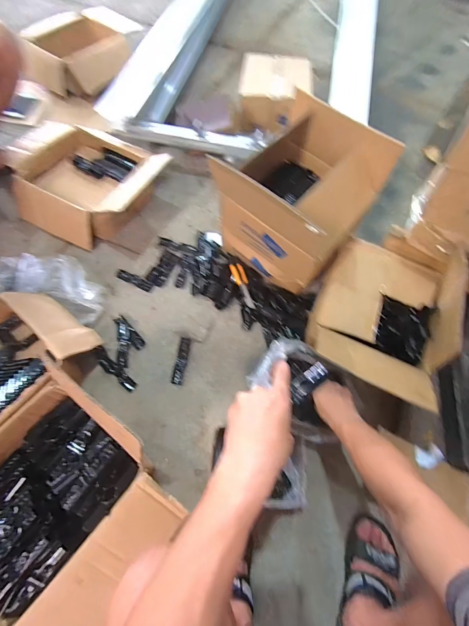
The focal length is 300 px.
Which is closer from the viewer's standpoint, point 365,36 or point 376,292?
point 376,292

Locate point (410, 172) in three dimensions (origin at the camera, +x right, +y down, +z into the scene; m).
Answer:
(0.713, -0.570, 1.230)

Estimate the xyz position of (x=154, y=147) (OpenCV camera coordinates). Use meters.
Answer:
(-0.304, -0.630, 1.155)

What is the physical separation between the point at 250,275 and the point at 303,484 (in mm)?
576

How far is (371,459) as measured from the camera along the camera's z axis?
448mm

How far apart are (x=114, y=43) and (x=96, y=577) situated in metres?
1.967

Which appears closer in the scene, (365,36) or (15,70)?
(15,70)

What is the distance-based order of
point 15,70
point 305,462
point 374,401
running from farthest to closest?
point 15,70, point 374,401, point 305,462

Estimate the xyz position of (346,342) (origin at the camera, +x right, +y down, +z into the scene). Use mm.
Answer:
(256, 69, 691)

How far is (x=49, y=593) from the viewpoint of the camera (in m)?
0.514

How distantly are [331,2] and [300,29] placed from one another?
0.258 meters

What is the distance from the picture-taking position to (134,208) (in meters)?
1.037

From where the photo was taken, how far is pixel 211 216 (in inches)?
40.90

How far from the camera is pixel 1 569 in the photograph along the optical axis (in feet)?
1.682

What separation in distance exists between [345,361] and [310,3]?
2.161 meters

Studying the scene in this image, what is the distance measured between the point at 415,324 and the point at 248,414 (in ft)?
2.062

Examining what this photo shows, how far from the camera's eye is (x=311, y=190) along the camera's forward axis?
70.5 cm

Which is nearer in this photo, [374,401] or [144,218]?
[374,401]

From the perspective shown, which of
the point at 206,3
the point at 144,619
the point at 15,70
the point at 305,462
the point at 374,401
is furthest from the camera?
the point at 206,3

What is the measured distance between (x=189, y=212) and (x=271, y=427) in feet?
2.968

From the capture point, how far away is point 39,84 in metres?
1.266

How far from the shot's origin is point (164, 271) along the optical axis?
972mm

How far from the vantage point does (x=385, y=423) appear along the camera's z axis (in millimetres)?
737
